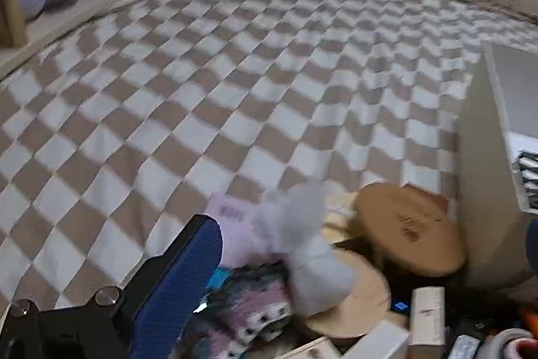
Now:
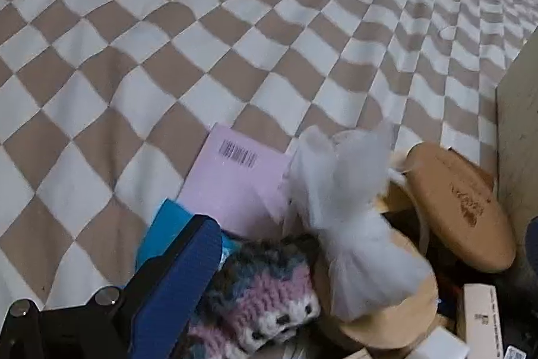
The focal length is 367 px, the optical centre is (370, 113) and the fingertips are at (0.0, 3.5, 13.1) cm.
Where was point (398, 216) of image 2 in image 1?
[356, 242]
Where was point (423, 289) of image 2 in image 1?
[371, 292]
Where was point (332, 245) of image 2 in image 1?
[290, 264]
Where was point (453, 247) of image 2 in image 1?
[396, 259]
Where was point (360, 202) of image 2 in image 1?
[307, 233]
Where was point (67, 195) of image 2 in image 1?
[112, 255]
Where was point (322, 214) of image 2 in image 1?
[280, 243]
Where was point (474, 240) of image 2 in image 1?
[413, 252]
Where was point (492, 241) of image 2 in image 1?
[435, 252]
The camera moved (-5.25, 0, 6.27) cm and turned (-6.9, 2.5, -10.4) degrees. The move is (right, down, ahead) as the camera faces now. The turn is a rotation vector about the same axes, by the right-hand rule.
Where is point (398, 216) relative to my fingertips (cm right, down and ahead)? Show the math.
Match in image 1: (356, 242)
Lens distortion: small
Without the rotation = (356, 242) rotated by (6.9, -2.5, 10.4) degrees = (322, 189)
Parallax in x = 322 - 398 = -76 px
Pixels from centre = 322 - 370 = -48 px
Depth = (focal length * move right - pixels from centre * move ahead) / parallax = (367 * (-5.25) - (-48) * 6.27) / (-76) = (-1926.75 - (-300.96)) / (-76) = -1625.79 / (-76) = 21.4 cm
Right of the camera ≈ 1.7 cm
Down from the camera ≈ 6.2 cm
Offset = (right, down, depth) - fingertips = (1.7, 6.2, 21.4) - (0.0, 3.5, 13.1) = (1.7, 2.7, 8.3) cm
Between the fingers? no
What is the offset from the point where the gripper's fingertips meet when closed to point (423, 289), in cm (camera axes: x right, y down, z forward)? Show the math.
Match in image 1: (371, 292)
Lens distortion: too large to triangulate
Depth ≈ 16.9 cm
Right of the camera ≈ 2.7 cm
Down from the camera ≈ 8.9 cm
Offset = (right, down, depth) - fingertips = (2.7, 8.9, 16.9) - (0.0, 3.5, 13.1) = (2.7, 5.4, 3.8) cm
Between the fingers? no
